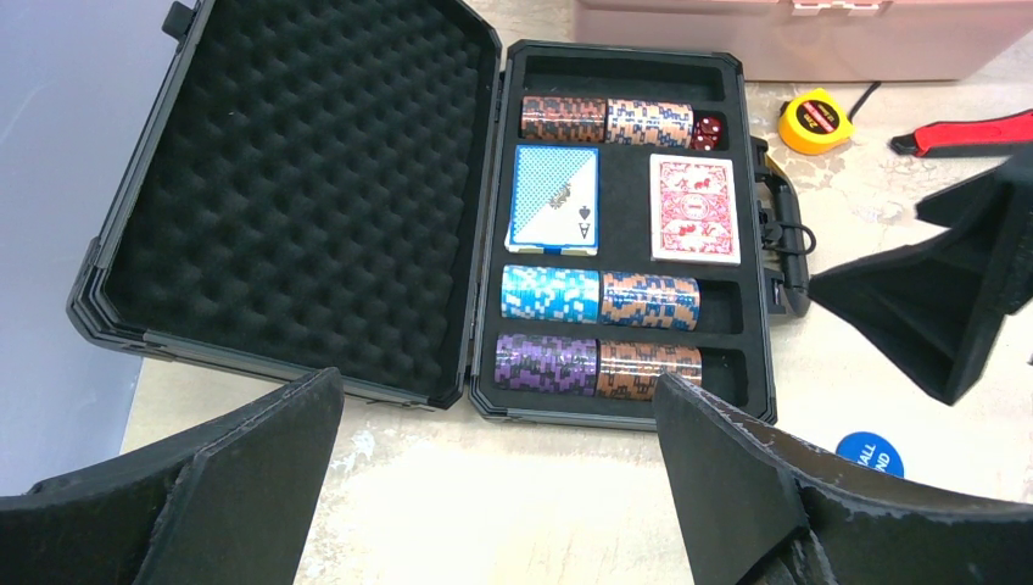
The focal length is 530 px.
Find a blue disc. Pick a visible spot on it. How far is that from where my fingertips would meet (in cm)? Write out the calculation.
Where the fingertips would meet: at (497, 382), depth ≈ 14.8 cm
Blue disc: at (863, 447), depth ≈ 39.3 cm
Forward = object depth - fingertip depth = 39.3 - 14.8 = 24.5 cm
Right of the fingertips ≈ 26.4 cm
Down from the fingertips ≈ 9.1 cm
Total distance = √(forward² + right² + down²) = √(24.5² + 26.4² + 9.1²) = 37.1 cm
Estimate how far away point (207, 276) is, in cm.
27.0
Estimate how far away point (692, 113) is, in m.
0.443
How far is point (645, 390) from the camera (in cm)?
34.7
